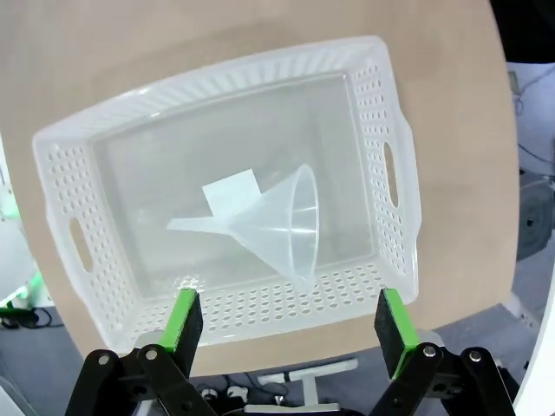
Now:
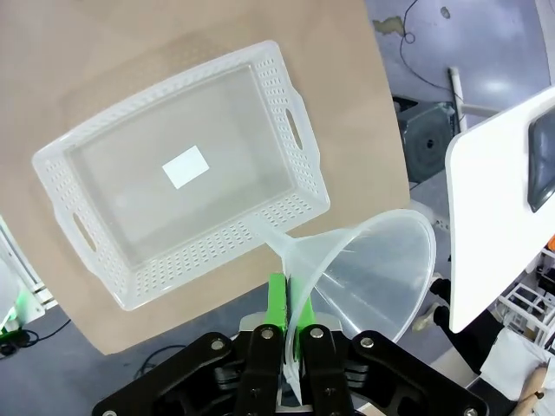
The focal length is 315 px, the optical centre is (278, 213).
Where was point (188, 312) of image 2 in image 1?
[200, 367]
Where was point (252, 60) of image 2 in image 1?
[349, 67]
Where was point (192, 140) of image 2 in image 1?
[247, 161]
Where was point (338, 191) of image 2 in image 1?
[429, 269]
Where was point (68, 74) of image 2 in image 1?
[110, 46]
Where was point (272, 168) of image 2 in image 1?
[350, 222]
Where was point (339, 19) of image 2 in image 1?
[468, 40]
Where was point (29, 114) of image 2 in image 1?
[60, 87]
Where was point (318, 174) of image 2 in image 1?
[411, 249]
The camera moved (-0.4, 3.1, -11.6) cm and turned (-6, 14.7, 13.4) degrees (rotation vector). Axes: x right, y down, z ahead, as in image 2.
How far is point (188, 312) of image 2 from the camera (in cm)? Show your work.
Same point in image 1: (200, 367)
Lens distortion: too large to triangulate
Estimated depth ≈ 45.8 cm
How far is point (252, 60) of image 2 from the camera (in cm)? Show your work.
Same point in image 1: (349, 67)
Lens distortion: too large to triangulate
Estimated depth ≈ 36.9 cm
